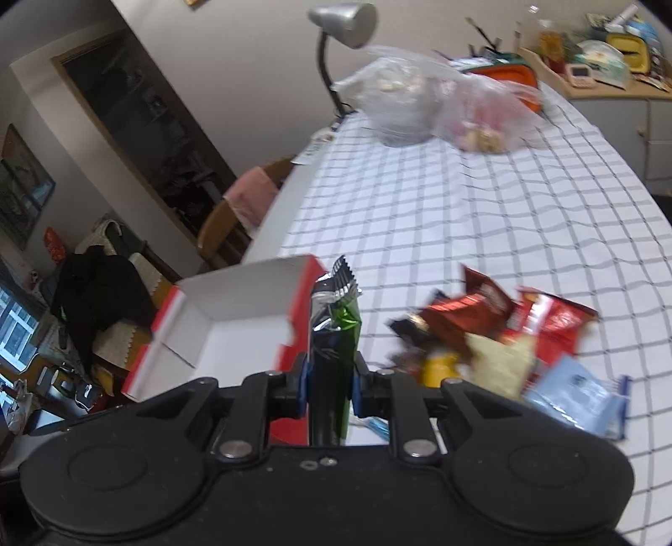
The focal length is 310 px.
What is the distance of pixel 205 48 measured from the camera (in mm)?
849

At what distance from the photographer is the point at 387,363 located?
1.143ft

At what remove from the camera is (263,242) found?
65.8 centimetres

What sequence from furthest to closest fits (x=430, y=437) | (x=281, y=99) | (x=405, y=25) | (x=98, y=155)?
(x=98, y=155) > (x=281, y=99) > (x=405, y=25) > (x=430, y=437)

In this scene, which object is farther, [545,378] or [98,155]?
[98,155]

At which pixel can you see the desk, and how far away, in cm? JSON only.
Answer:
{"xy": [462, 219], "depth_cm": 43.5}

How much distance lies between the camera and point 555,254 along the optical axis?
12.65 inches

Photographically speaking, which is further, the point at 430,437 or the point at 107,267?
the point at 107,267

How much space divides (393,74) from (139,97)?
3214mm

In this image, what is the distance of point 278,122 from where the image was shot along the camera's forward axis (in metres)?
1.076

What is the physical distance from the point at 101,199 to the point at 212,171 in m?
1.491

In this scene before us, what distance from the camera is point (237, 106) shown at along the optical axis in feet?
3.438

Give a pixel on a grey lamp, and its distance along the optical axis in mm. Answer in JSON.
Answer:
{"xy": [342, 21], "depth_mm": 538}

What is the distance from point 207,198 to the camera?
3.326 metres

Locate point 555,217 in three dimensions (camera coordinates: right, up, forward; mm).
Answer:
(319, 97, 352)

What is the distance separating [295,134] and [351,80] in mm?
523

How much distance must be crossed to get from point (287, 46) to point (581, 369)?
1.149 metres

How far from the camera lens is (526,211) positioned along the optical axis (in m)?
0.385

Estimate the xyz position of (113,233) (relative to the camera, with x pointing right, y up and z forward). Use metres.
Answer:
(-1.394, 0.334, 1.644)
